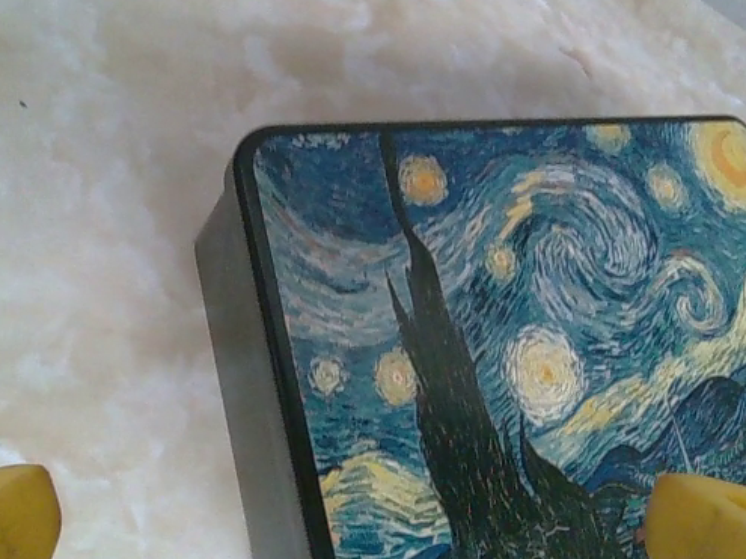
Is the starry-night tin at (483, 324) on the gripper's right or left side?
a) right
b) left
a)
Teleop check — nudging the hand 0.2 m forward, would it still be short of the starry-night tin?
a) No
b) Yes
a)
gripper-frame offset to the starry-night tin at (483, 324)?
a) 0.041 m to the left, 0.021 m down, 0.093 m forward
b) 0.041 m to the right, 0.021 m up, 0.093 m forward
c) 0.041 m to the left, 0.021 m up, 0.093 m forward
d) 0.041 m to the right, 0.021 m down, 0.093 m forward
d)
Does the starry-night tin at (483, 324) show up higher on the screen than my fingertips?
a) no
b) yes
b)
